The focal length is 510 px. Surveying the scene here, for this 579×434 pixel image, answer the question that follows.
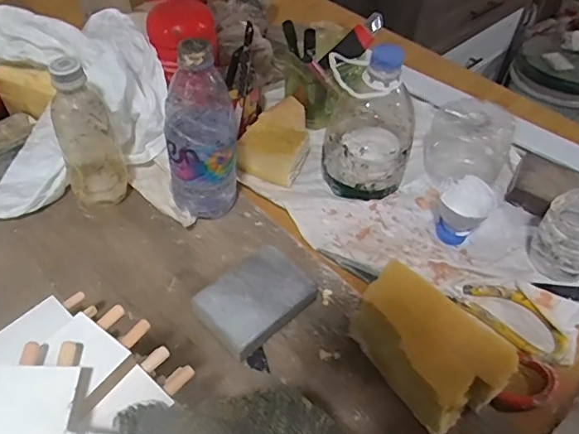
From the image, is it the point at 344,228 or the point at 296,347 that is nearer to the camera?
the point at 296,347

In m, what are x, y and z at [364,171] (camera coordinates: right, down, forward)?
(0.081, -0.049, 0.562)

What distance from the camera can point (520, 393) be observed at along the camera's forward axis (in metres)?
0.459

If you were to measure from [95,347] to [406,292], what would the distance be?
10.34 inches

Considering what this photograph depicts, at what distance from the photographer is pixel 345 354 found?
0.463 meters

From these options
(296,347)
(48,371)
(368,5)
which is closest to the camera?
(48,371)

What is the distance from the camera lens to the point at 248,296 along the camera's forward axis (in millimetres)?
469

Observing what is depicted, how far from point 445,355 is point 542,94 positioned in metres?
1.446

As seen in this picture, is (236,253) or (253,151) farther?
(253,151)

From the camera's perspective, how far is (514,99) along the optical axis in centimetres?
73.2

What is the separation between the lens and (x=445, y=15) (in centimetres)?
137.1

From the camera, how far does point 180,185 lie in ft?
1.718

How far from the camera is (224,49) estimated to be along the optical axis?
64.8 centimetres

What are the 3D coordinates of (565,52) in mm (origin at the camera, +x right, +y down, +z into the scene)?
(845, -505, 1627)

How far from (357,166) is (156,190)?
22.5cm

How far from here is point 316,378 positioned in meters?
0.445

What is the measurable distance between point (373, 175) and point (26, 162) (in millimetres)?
403

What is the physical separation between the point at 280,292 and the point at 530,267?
0.876 feet

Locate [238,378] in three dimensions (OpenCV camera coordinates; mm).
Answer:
(-45, 140, 441)

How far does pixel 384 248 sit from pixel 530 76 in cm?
132.6

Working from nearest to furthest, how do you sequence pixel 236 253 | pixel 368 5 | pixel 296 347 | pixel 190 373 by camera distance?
pixel 190 373 → pixel 296 347 → pixel 236 253 → pixel 368 5

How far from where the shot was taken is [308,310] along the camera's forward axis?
0.486 meters
